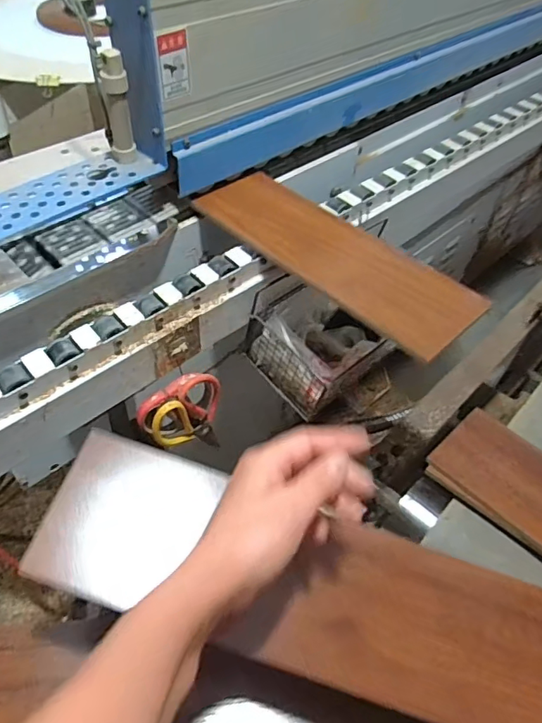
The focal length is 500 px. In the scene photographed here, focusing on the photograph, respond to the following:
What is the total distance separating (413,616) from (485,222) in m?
1.440

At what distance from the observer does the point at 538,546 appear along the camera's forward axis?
1.947 feet

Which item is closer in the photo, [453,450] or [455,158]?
[453,450]

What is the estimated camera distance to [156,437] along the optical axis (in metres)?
0.595

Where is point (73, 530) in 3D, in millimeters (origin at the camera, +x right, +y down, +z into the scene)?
(-153, 130, 388)

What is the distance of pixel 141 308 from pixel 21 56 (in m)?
0.794

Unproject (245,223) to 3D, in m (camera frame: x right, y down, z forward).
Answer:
(-0.030, -0.166, 0.592)

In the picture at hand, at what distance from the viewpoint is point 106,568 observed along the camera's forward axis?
0.385m

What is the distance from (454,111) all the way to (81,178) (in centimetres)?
82.2

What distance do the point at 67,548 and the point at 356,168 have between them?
0.736m

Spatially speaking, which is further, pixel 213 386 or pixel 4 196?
pixel 213 386

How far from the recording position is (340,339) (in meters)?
0.723

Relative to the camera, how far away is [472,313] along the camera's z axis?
516mm

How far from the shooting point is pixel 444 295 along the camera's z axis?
0.529 metres

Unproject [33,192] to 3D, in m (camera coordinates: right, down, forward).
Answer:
(-0.261, -0.186, 0.531)

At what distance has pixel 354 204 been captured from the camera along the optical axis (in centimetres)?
67.4

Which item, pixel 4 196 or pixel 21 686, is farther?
pixel 4 196

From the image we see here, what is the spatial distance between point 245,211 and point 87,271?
0.665ft

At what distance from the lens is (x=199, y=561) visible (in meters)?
0.286

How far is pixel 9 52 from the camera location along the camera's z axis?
0.965m

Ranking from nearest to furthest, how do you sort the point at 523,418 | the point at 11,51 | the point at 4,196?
the point at 4,196, the point at 523,418, the point at 11,51

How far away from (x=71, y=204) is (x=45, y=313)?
0.430 ft

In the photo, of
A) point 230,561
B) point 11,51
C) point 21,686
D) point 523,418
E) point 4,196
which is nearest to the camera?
point 230,561
